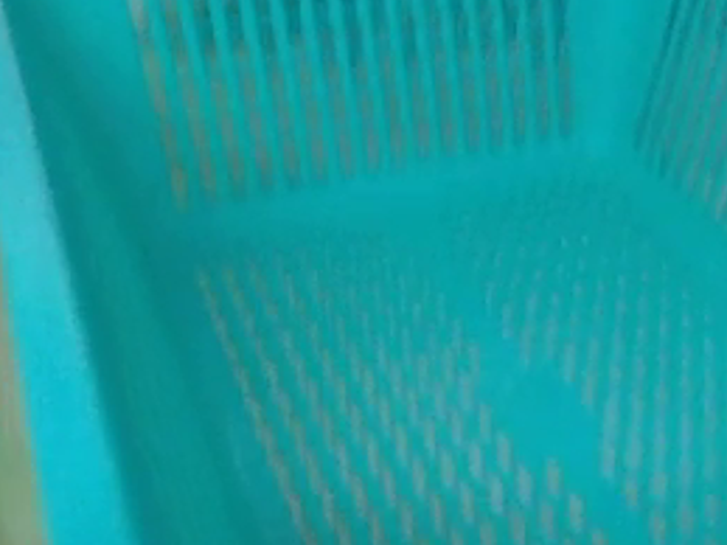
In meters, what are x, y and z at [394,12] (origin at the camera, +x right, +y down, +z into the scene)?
(0.013, -0.097, 0.435)

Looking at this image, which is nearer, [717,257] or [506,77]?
[717,257]

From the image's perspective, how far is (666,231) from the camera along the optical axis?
41.5 cm

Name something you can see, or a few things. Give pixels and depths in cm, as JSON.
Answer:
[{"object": "teal basket", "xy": [599, 436], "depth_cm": 32.5}]

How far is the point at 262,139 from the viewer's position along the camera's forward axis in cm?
43.5

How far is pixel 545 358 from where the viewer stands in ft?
1.174

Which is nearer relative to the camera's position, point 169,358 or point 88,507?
point 88,507

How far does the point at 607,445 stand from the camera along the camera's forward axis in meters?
0.322

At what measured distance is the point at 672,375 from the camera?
34.6 cm

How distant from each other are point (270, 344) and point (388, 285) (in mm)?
49

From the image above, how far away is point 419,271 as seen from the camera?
404 mm

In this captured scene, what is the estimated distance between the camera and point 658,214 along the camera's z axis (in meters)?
0.424

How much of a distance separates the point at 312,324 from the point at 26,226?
0.147 metres

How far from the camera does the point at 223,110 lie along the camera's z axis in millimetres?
428

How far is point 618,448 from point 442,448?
5.3cm

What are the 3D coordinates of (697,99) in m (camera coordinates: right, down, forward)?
(0.128, -0.067, 0.422)

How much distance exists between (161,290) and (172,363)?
0.163 ft

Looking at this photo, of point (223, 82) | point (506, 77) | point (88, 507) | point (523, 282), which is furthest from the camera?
point (506, 77)
